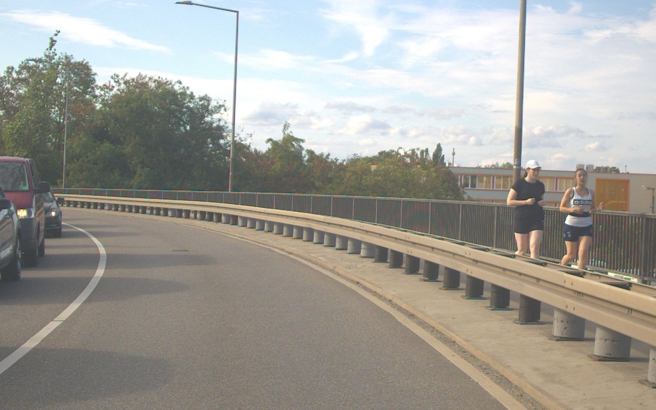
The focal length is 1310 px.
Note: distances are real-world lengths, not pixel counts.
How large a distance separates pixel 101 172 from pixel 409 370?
70.9 meters

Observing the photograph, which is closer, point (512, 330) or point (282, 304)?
point (512, 330)

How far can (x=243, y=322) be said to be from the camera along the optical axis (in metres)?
13.9

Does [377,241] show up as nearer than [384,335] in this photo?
No

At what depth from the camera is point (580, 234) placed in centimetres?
1753

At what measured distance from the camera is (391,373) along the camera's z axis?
1036 centimetres

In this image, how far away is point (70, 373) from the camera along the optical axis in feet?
33.9

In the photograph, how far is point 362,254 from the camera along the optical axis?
79.5 ft

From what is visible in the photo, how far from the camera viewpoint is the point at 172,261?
23.8 m

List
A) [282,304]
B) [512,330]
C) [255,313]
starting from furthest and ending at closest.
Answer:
[282,304] → [255,313] → [512,330]

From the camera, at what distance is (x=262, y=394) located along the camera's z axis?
30.4 feet

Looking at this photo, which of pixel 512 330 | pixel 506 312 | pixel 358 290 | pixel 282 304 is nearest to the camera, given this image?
pixel 512 330

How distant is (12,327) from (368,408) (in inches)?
222

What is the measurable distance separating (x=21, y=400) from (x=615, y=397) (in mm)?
4062

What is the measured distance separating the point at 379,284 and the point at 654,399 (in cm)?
968

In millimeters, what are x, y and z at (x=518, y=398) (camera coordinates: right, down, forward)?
(1339, 1351, 9159)

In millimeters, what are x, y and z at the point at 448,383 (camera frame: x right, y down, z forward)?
(910, 1338, 9869)

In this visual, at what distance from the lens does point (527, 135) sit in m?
24.5

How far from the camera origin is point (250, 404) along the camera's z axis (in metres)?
8.84

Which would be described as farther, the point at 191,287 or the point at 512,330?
the point at 191,287

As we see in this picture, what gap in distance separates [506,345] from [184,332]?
11.0 feet

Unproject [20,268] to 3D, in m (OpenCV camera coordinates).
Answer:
(-4.51, 0.92, 19.24)

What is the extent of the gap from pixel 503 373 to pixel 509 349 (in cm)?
101
